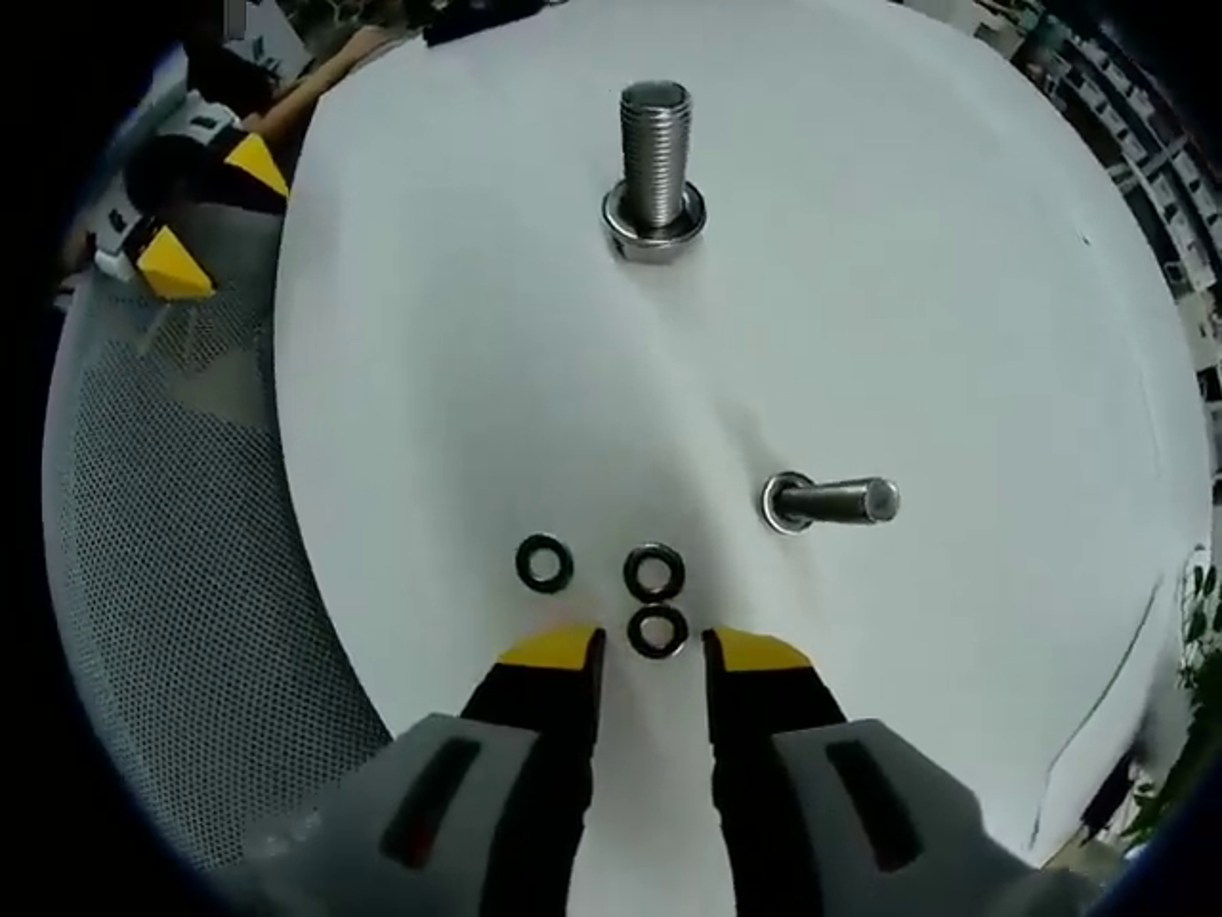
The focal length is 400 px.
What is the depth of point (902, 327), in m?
0.133
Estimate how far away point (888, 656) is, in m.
0.119
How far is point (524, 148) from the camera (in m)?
0.149
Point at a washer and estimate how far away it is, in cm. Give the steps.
Pixel: (541, 543)
Opposite edges: (523, 542), (566, 585)
Size in the image = sqrt((566 - 523)^2 + (585 - 542)^2) = 61 px
Physical size: about 2.0 cm
Distance = focal length * physical size / size in the image = 400 * 2.0 / 61 = 13.1 cm
